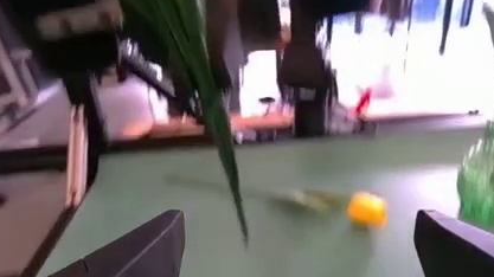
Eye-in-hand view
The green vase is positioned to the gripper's right.
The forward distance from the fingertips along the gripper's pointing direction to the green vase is 30.7 centimeters.
